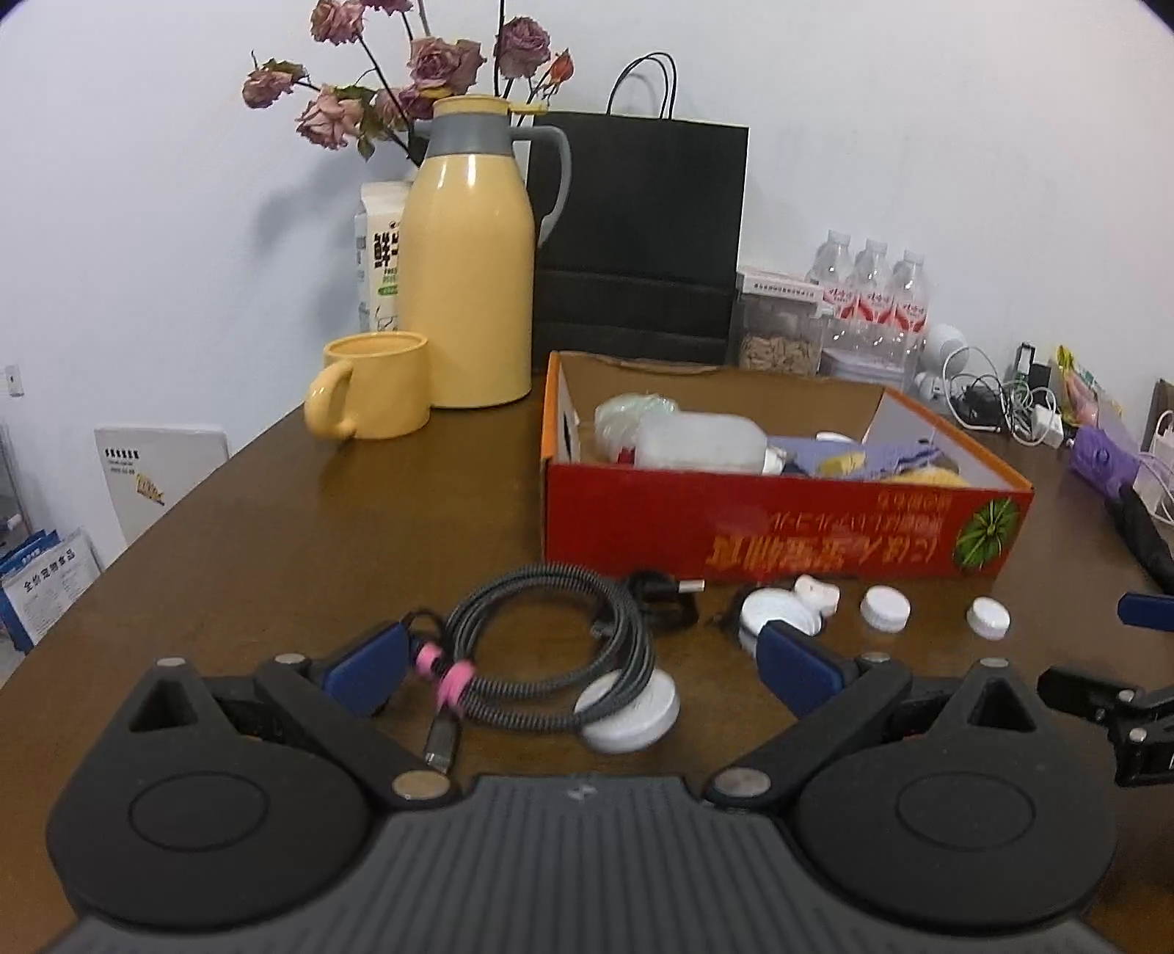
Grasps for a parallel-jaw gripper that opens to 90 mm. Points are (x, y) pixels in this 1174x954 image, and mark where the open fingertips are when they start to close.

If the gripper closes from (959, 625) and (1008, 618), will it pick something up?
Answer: Yes

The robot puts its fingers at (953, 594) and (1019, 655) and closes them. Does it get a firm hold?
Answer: No

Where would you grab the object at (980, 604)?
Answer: [[947, 622], [1021, 625]]

